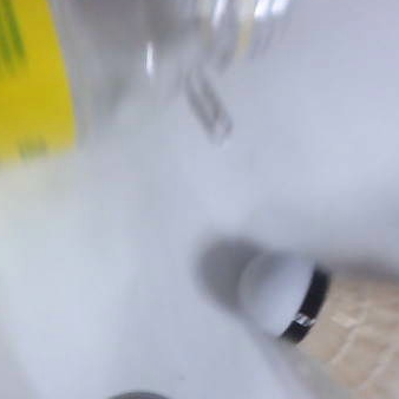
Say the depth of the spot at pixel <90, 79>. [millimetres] 174 millimetres from the camera.
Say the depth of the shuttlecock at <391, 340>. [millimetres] 161 millimetres from the camera.
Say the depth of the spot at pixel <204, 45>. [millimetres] 154 millimetres from the camera.
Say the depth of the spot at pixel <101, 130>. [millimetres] 174 millimetres from the camera.
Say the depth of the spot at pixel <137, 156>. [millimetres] 177 millimetres from the camera.
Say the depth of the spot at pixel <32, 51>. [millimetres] 113 millimetres from the camera.
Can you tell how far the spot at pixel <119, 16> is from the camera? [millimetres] I'd estimate 177 millimetres.
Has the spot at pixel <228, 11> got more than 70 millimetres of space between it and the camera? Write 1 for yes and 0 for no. 1
